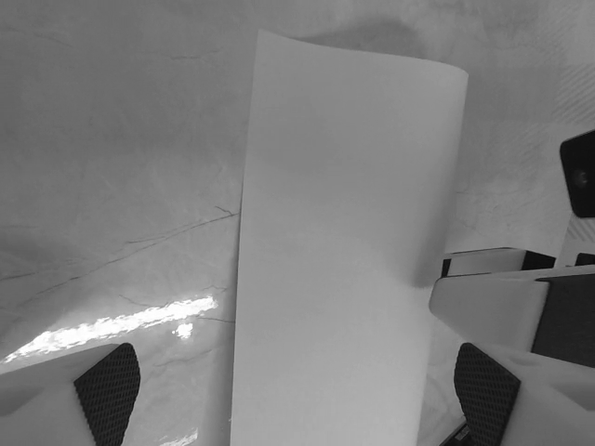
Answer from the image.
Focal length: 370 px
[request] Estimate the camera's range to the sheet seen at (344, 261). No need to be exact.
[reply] 6 in, roughly.
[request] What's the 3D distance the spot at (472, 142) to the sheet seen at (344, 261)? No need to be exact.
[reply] roughly 6 in
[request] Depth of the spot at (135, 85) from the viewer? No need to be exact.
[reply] Around 4 in.
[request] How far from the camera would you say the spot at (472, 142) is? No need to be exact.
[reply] It's about 10 in away.
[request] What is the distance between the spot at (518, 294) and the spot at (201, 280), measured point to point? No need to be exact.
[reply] Somewhere around 4 in.
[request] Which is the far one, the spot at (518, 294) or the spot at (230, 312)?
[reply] Farther: the spot at (230, 312)
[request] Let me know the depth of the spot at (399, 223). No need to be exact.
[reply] It's roughly 6 in from the lens.
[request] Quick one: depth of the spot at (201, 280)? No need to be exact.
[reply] It's about 5 in away.
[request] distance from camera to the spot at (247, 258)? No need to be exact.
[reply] Around 6 in.
